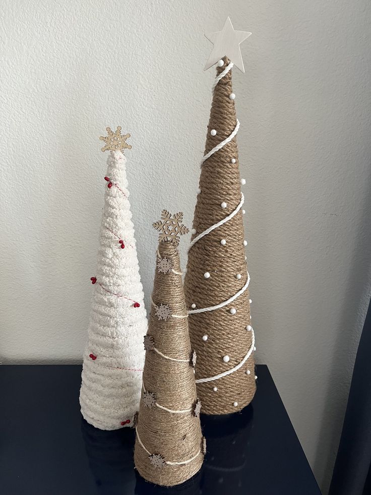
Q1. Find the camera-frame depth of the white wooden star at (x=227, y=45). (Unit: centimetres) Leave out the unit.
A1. 69.3

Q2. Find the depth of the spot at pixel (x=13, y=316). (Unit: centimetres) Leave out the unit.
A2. 87.0

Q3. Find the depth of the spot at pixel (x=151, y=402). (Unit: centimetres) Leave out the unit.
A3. 64.3

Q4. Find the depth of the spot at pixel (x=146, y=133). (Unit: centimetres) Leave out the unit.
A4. 80.2

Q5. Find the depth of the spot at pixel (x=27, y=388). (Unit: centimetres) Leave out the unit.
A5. 81.9

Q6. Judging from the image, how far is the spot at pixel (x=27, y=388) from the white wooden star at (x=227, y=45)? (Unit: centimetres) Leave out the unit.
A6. 52.7

